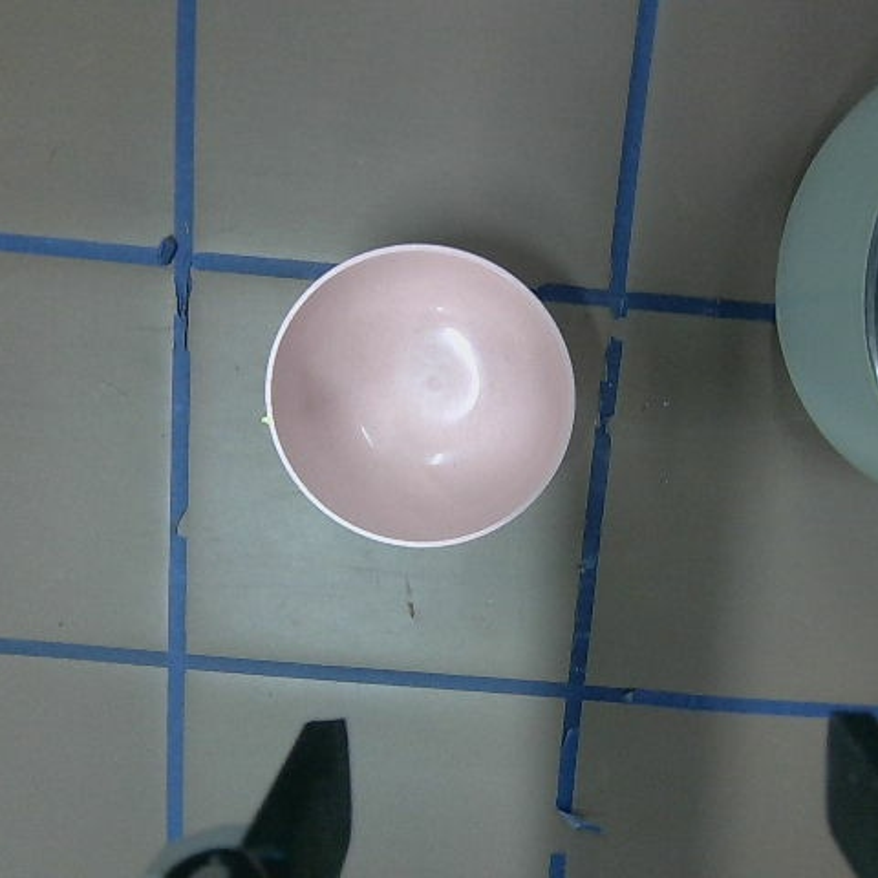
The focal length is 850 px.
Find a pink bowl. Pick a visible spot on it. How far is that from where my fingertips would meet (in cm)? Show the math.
Where the fingertips would meet: at (582, 745), depth: about 16.0 cm
Pink bowl: at (421, 379), depth: about 46.7 cm
Ahead = object depth - fingertip depth = 46.7 - 16.0 = 30.7 cm
Right of the fingertips: about -6.6 cm
Down from the fingertips: about -9.0 cm
Straight-line distance = sqrt(ahead^2 + right^2 + down^2) = sqrt(30.7^2 + (-6.6)^2 + (-9.0)^2) = 32.7 cm
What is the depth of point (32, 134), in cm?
44.9
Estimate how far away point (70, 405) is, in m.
0.478
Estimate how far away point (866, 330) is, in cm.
34.5
